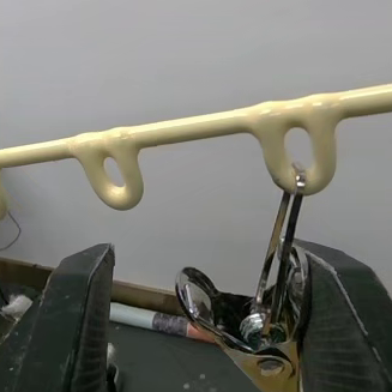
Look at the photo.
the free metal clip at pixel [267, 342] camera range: 100 mm
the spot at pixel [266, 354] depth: 101 mm
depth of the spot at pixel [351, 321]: 72 mm
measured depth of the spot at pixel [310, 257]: 91 mm
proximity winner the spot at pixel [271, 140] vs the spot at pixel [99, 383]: the spot at pixel [99, 383]
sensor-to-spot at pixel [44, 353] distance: 64 mm
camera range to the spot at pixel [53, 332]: 67 mm
